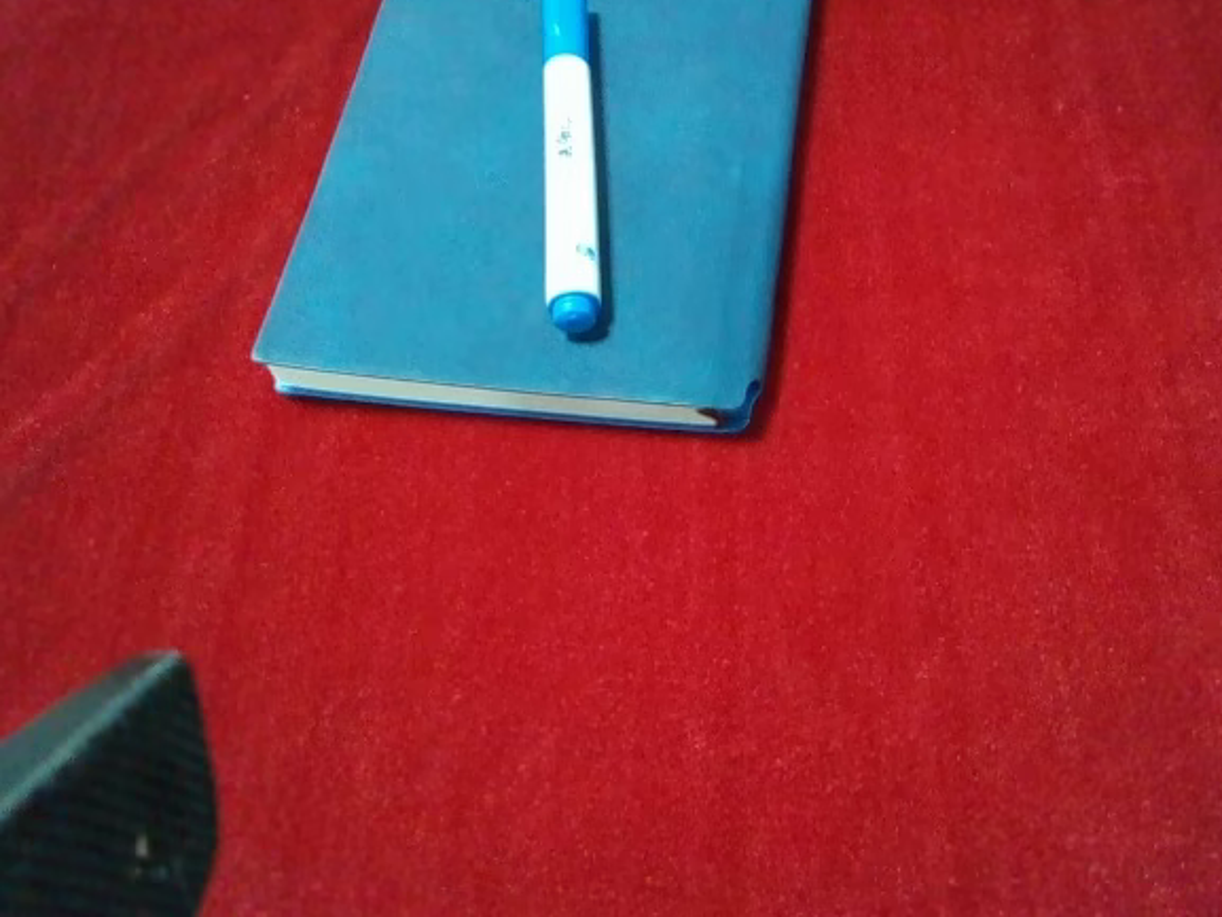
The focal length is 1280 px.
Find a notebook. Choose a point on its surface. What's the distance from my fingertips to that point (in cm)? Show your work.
Where the fingertips would meet: at (725, 730), depth ≈ 12.4 cm
Notebook: at (426, 219), depth ≈ 40.9 cm
Forward = object depth - fingertip depth = 40.9 - 12.4 = 28.5 cm
Right of the fingertips ≈ -8.7 cm
Down from the fingertips ≈ -9.3 cm
Distance = √(forward² + right² + down²) = √(28.5² + (-8.7)² + (-9.3)²) = 31.2 cm
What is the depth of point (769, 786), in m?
0.328
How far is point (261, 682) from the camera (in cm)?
34.3
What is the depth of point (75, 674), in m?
0.350
